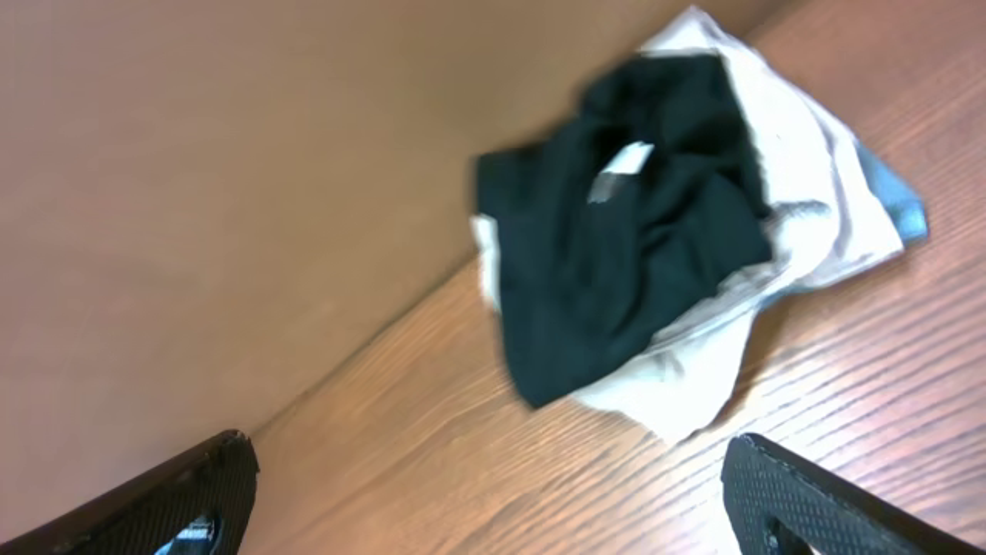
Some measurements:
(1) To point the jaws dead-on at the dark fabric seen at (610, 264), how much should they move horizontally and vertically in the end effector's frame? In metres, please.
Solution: It's 0.071 metres to the right and 0.046 metres down.
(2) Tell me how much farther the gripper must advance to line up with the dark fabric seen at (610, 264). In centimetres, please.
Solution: Something like 20.1 centimetres.
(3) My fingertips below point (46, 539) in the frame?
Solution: No.
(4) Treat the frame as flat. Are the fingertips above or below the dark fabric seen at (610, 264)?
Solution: In the frame, the fingertips are below the dark fabric seen at (610, 264).
